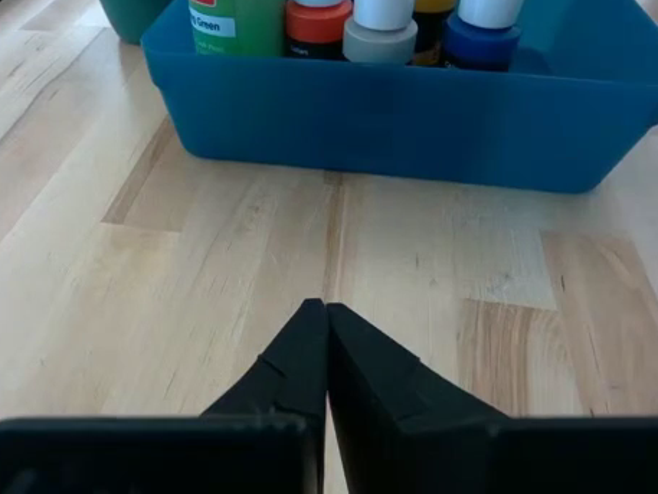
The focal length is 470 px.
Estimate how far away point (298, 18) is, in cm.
22.5
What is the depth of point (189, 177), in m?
0.264
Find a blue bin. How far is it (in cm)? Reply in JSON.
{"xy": [532, 127], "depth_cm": 21.6}
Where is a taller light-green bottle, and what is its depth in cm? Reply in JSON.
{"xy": [235, 2], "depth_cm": 20.8}
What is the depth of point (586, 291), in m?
0.207
